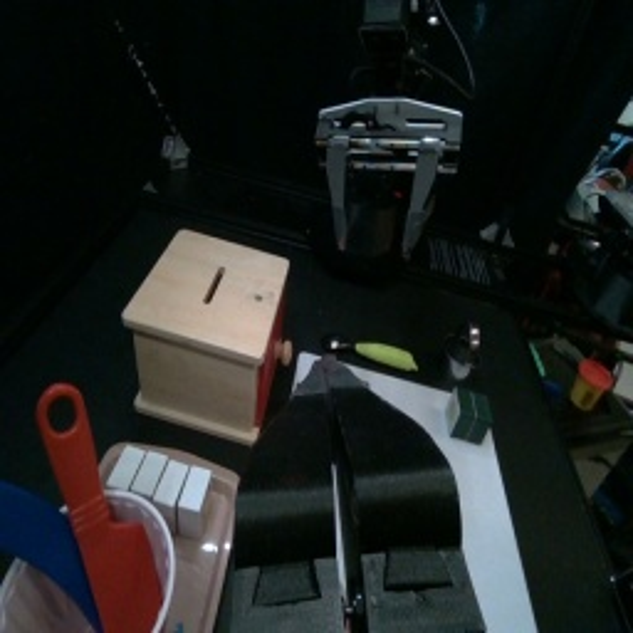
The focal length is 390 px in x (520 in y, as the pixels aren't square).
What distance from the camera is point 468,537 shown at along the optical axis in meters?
0.071

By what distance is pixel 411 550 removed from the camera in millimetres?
71
